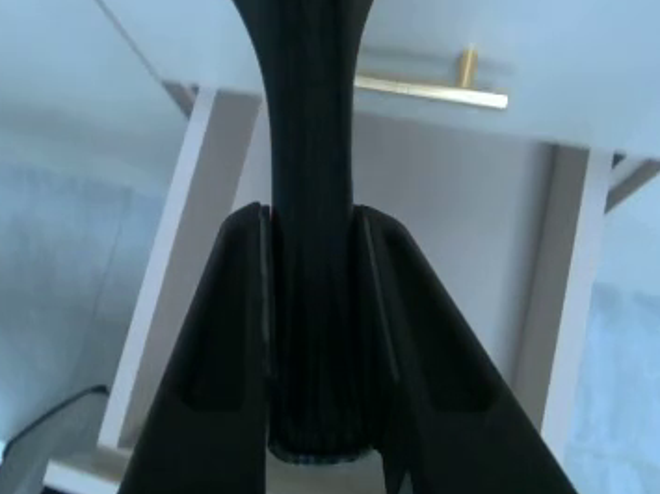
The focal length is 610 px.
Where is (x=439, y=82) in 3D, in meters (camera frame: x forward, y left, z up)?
(0.424, -0.073, 0.113)

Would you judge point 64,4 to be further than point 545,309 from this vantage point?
No

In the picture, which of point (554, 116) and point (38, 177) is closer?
point (554, 116)

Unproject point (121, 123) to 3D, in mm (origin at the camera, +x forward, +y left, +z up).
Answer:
(625, 222, 131)

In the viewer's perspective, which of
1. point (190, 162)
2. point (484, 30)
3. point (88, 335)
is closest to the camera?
point (484, 30)

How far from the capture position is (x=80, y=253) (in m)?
1.092

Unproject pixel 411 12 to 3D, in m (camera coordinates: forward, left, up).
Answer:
(0.353, -0.046, 0.135)

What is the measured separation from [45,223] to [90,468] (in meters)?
0.766

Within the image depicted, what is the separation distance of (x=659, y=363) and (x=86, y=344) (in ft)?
3.099

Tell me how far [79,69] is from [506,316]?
0.474m

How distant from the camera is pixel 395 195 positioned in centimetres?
67.1

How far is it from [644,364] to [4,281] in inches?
43.84

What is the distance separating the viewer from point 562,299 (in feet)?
1.694

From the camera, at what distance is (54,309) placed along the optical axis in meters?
1.081

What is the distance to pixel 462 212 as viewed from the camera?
660 mm

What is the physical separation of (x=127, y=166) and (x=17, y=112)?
0.166 metres

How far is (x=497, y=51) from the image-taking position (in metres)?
0.377

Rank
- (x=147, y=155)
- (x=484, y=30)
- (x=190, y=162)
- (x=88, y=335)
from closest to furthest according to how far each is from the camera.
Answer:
(x=484, y=30) < (x=190, y=162) < (x=147, y=155) < (x=88, y=335)

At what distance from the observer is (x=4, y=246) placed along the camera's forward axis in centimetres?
111.4

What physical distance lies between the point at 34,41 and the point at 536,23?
37.6 cm

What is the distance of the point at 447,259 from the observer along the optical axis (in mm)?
654

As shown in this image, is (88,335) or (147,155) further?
(88,335)

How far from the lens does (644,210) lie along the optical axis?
0.592 meters
